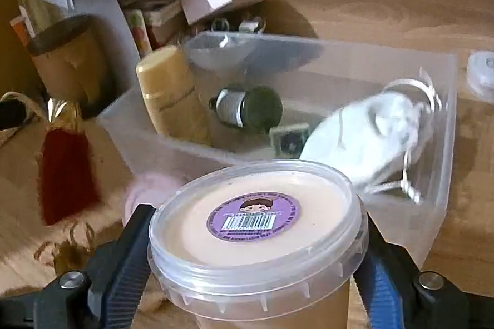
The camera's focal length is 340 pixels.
Question: I'd like the real length of the dark bottle at 250,104, please. Round it. Say it as you would aloud.
Answer: six centimetres

Question: For a two-finger grasp, how wide is the dark bottle at 250,104? Round it. Say it as you would aloud.
Answer: four centimetres

Question: From this vantage point, how far off is the dark bottle at 250,104? Round it. Say it as you would aloud.
Answer: twenty-nine centimetres

